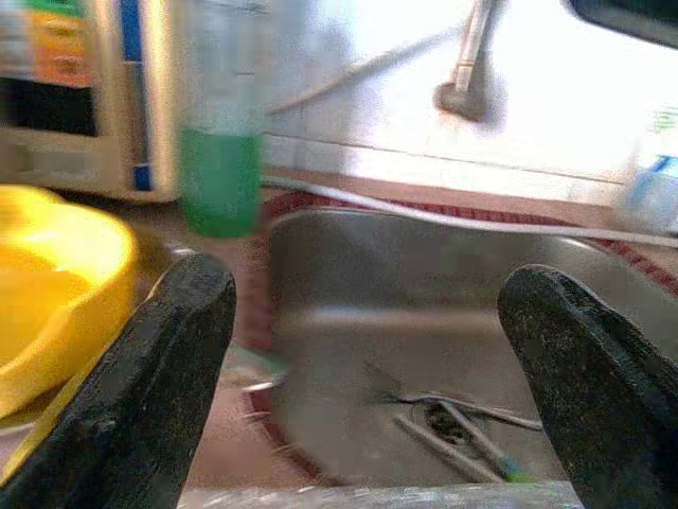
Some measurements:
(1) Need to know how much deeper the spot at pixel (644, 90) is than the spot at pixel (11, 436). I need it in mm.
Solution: The spot at pixel (644, 90) is 379 mm farther back.
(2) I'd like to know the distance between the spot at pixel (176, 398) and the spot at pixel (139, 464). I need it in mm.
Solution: It comes to 11 mm.
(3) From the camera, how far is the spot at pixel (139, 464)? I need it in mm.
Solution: I'd estimate 61 mm.
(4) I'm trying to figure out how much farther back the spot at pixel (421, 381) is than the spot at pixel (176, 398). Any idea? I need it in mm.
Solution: Approximately 391 mm.
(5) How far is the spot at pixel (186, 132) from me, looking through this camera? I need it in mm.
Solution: Around 296 mm.
